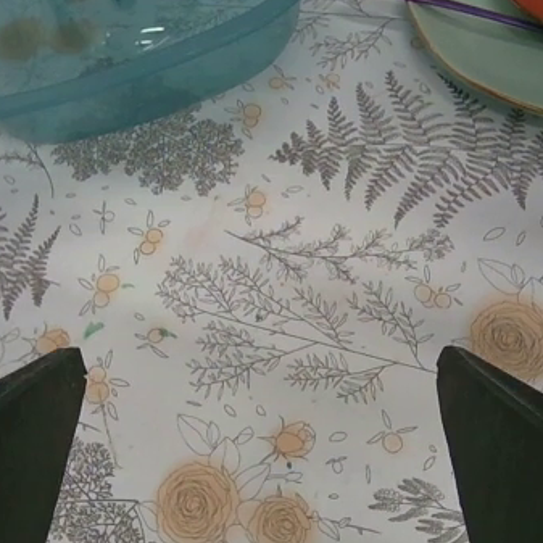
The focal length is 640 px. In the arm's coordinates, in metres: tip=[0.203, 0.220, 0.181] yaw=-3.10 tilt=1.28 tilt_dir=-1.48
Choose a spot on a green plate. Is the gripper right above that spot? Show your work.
Green plate: pixel (537, 73)
Spot straight below the gripper: (316, 458)
Offset right in the picture ≈ 0.129 m
Offset up in the picture ≈ 0.201 m
Picture right, in the arm's axes = (cos(yaw), sin(yaw)) = (cos(-3.10), sin(-3.10)) = (-0.999, -0.042)
Picture up, in the arm's axes = (-sin(yaw), cos(yaw)) = (0.042, -0.999)
Move = offset right × picture right + offset up × picture up = 0.129 × (-0.999, -0.042) + 0.201 × (0.042, -0.999) = (-0.120, -0.206) m
Target = tip + move = (0.203, 0.220) + (-0.120, -0.206) = (0.083, 0.014) m
Length of the move = √((-0.120)² + (-0.206)²) = 0.238 m
Lined up (within 0.02 m)? 0.238 ≥ 0.02, so no
